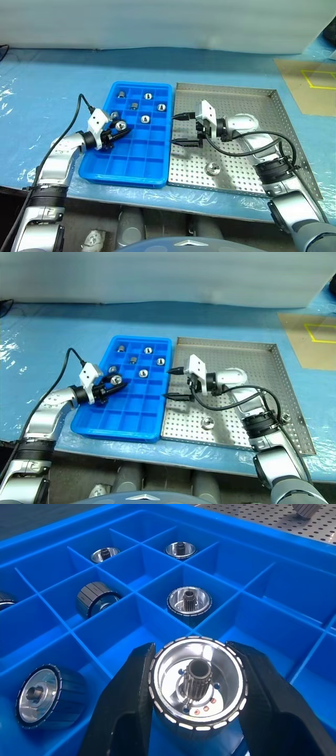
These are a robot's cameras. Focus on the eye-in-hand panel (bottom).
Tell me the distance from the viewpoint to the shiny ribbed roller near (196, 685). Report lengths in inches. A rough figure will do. 3 inches.
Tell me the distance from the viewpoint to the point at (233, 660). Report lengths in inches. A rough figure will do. 3 inches.
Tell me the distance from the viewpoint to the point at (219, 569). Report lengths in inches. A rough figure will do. 8 inches.
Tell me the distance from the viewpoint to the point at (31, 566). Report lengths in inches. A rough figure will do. 7 inches.
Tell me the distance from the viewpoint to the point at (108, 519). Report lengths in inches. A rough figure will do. 9 inches.
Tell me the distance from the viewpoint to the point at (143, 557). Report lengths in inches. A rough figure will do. 8 inches.
